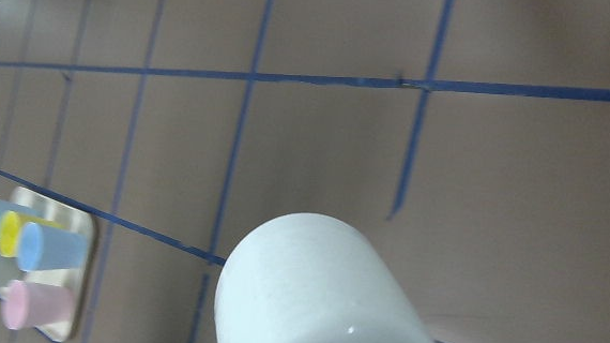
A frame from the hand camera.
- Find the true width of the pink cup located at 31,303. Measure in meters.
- Around 0.067 meters
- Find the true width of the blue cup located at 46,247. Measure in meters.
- Around 0.066 meters
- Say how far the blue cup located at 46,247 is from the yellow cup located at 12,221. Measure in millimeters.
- Around 117 millimeters
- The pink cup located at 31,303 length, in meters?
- Around 0.113 meters
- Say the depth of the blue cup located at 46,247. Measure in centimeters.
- Around 78.3 centimeters
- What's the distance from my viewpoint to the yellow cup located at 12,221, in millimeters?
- Around 846 millimeters
